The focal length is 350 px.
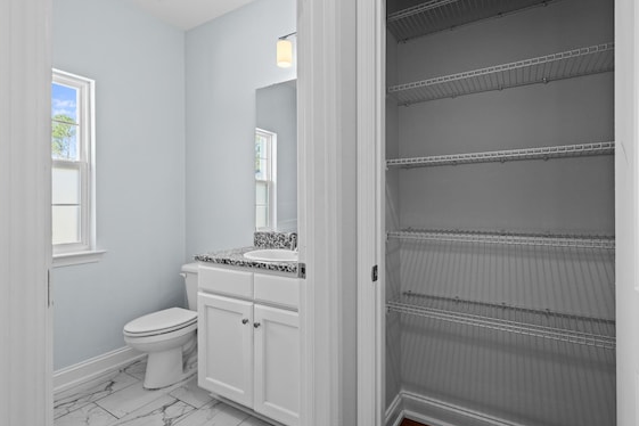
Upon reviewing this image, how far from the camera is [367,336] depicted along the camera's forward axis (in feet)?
4.39

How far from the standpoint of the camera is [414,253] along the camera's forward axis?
1956mm

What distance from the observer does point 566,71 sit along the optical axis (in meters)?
1.56

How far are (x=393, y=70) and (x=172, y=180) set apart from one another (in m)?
2.00

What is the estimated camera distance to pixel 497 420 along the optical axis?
176cm

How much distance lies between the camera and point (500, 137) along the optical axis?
5.68ft

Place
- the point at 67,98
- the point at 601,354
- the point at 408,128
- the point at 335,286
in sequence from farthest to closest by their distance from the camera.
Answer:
1. the point at 67,98
2. the point at 408,128
3. the point at 601,354
4. the point at 335,286

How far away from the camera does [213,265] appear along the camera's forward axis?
1961 millimetres

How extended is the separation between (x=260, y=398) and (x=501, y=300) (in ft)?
4.26

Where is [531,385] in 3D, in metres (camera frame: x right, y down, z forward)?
(1.00, 0.82, 1.69)

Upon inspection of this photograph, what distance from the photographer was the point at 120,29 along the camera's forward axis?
252 cm

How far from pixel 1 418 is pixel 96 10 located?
2.75m

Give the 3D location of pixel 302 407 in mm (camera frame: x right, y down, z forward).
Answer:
(-63, 706, 1288)

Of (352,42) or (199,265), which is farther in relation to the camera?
(199,265)

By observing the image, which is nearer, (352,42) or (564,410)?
(352,42)

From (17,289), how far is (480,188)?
1806mm

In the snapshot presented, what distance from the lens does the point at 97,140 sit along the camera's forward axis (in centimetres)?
242

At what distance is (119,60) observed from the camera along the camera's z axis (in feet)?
8.25

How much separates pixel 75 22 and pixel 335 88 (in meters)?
2.15

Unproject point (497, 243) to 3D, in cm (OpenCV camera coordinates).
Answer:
(83, 14, 164)

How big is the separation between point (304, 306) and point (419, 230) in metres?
0.93

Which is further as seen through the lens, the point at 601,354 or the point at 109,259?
the point at 109,259

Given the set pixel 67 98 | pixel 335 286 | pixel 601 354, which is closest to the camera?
pixel 335 286
